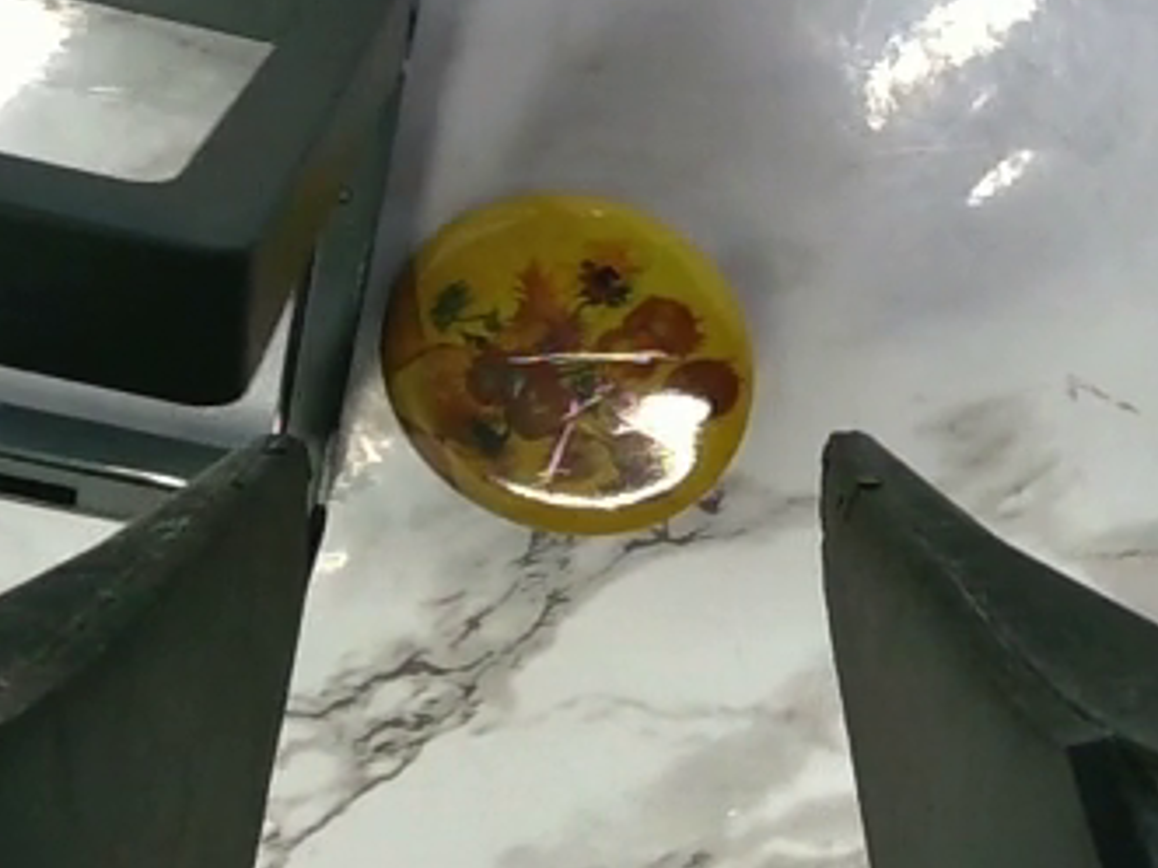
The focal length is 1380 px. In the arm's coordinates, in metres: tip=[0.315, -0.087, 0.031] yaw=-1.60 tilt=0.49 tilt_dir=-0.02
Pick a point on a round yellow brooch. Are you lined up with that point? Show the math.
Round yellow brooch: at (568, 365)
Spot straight below the gripper: (562, 423)
Error right in the picture ≈ 0.001 m
Error up in the picture ≈ 0.007 m
Picture right, in the arm's axes = (cos(yaw), sin(yaw)) = (cos(-1.60), sin(-1.60)) = (-0.029, -1.000)
Picture up, in the arm's axes = (-sin(yaw), cos(yaw)) = (1.000, -0.029)
Move = error right · picture right + error up · picture up = 0.001 · (-0.029, -1.000) + 0.007 · (1.000, -0.029) = (0.007, -0.001) m
Goal = tip + move = (0.315, -0.087) + (0.007, -0.001) = (0.322, -0.088) m
Distance to move = √(0.007² + (-0.001)²) = 0.007 m
Lined up (within 0.02 m)? 0.007 < 0.02, so yes
